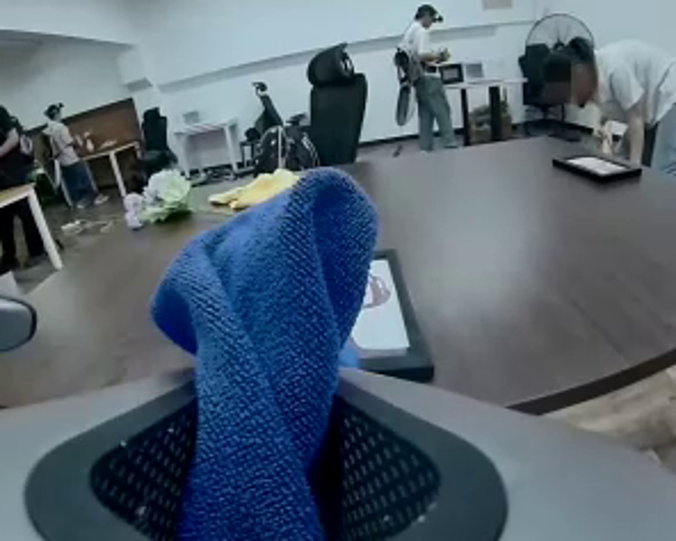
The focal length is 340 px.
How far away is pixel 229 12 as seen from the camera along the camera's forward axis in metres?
3.462

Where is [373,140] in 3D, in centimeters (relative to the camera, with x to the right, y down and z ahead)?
(51.4, -173.1, 445.8)

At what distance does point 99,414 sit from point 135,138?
5.295 metres

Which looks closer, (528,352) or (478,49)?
(528,352)

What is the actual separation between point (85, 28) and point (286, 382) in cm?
462.3

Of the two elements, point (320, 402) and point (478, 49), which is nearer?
point (320, 402)

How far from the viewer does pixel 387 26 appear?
3.689m

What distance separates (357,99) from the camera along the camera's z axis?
123.7cm

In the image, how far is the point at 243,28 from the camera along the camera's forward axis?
11.779 ft

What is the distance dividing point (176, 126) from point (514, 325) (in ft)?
16.485

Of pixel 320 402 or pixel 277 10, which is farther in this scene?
pixel 277 10

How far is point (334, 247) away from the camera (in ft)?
0.321

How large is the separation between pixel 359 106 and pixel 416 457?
1349mm

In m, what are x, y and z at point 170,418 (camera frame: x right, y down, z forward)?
(-0.036, 0.035, 0.072)

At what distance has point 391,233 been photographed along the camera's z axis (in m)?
0.523

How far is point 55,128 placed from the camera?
10.673 feet

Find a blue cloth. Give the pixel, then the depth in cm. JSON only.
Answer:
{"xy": [263, 405], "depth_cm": 7.8}

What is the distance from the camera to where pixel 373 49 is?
385.8 cm
